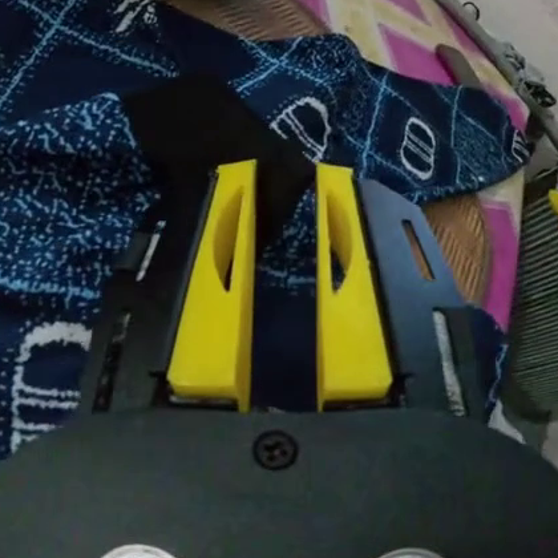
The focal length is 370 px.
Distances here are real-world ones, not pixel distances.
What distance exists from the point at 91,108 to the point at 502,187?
0.486m

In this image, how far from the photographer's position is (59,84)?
6.38 inches

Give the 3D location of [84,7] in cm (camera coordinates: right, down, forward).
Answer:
(-12.9, -16.1, 17.2)

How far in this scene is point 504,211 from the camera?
0.415 metres

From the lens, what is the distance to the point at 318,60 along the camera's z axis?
0.832ft

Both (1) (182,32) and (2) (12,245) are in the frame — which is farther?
(1) (182,32)

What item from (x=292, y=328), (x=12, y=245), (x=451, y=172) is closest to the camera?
(x=12, y=245)

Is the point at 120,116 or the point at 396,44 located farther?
the point at 396,44

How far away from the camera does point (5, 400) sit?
12.6 centimetres

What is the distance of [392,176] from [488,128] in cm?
28.9

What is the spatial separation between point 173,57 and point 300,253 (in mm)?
151

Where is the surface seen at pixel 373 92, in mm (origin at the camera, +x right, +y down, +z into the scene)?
(94, -176, 320)

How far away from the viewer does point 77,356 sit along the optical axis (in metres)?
0.145

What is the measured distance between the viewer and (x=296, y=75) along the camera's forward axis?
0.244 meters

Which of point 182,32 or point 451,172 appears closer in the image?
point 182,32

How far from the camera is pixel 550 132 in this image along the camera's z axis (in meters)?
0.727

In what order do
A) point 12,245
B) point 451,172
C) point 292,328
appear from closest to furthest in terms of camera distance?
point 12,245 < point 292,328 < point 451,172

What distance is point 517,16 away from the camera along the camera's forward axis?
23.97 inches

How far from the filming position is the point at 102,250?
0.516 ft

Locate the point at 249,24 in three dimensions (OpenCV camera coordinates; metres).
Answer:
(-0.027, -0.208, 0.259)

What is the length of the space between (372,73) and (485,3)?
0.644m

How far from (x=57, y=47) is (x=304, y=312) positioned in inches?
8.27
